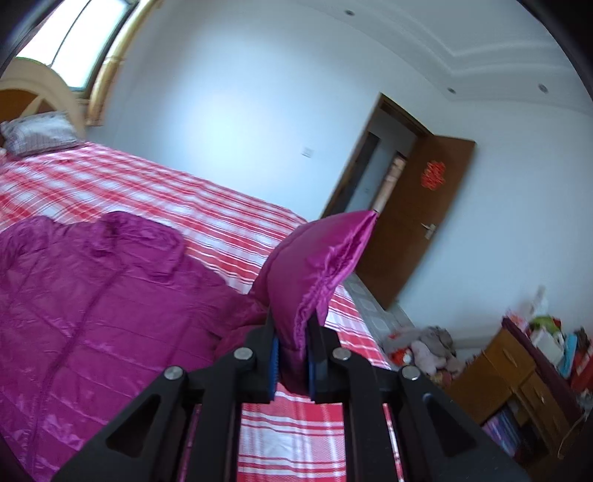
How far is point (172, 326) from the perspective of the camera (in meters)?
0.28

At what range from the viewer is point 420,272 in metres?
1.96

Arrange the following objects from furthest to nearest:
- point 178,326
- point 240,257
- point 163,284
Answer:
point 240,257
point 163,284
point 178,326

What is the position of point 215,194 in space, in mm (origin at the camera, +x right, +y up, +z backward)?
(-362, 289, -1047)

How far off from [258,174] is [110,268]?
6.480ft

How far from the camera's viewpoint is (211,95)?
5.519 ft

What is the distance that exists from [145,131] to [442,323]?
3.28 m

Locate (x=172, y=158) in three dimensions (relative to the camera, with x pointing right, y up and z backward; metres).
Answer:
(-1.143, 0.932, -1.883)

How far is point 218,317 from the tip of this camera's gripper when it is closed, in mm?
244

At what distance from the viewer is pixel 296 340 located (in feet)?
0.27

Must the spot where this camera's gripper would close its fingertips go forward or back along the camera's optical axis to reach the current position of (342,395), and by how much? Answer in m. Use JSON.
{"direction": "back", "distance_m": 0.068}

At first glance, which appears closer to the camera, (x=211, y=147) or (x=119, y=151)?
(x=119, y=151)

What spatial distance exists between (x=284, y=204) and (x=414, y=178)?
5.027ft

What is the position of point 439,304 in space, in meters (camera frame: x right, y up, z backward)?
(1.312, -0.442, -1.635)

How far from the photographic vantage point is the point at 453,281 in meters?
1.56

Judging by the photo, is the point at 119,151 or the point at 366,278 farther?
the point at 366,278

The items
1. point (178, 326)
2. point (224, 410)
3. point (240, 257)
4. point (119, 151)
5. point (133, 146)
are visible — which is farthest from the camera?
point (133, 146)

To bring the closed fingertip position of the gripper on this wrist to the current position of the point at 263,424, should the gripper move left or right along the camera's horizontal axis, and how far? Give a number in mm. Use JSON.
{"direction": "left", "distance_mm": 35}

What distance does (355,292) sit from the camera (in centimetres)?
234.4

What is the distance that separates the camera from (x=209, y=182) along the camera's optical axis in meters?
1.20

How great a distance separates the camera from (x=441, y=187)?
1809 millimetres

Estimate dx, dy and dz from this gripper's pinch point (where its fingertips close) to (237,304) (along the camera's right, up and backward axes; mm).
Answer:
(-88, -48, -238)

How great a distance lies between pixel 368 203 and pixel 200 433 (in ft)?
14.78

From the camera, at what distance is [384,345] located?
1.57 m

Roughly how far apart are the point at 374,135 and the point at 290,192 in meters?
2.48

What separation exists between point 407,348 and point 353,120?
7.120ft
